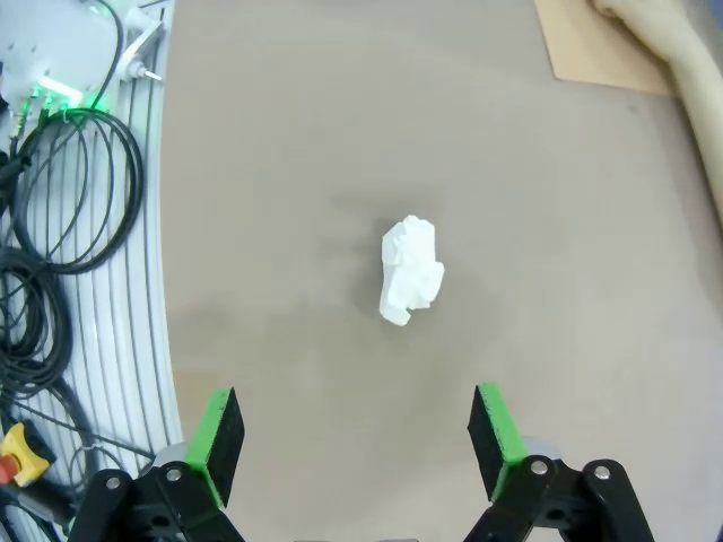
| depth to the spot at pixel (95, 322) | 45 cm |
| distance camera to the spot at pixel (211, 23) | 29 cm |
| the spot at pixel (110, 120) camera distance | 42 cm |
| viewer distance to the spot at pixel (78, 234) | 45 cm |
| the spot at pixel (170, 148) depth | 30 cm |
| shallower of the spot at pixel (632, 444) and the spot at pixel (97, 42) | The spot at pixel (632, 444) |
